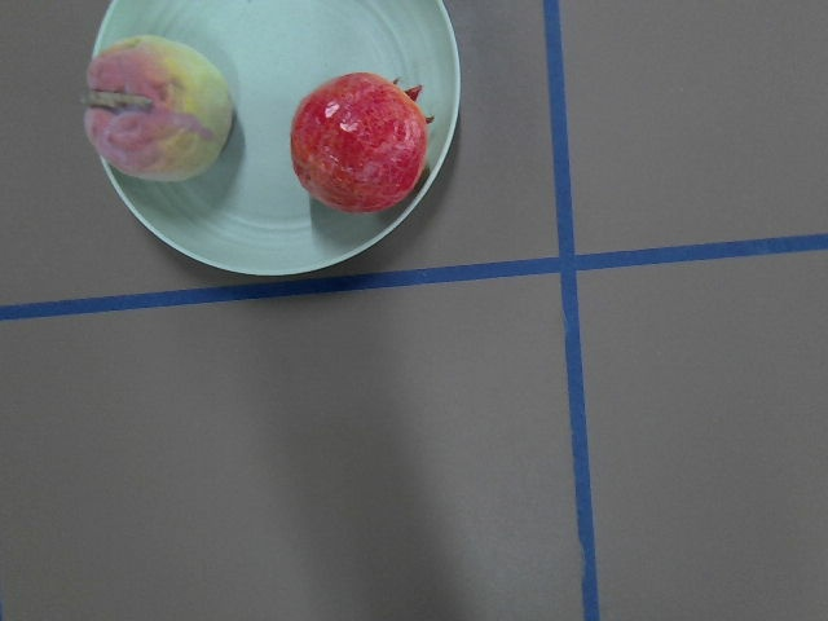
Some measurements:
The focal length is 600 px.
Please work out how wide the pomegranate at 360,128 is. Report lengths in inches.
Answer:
Looks like 2.9 in.
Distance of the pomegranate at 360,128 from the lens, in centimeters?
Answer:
Somewhere near 31.2 cm.
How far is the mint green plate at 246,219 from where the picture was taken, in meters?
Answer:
It's 0.389 m away.
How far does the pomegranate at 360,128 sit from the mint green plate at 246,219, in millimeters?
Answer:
About 117 mm, straight-line.
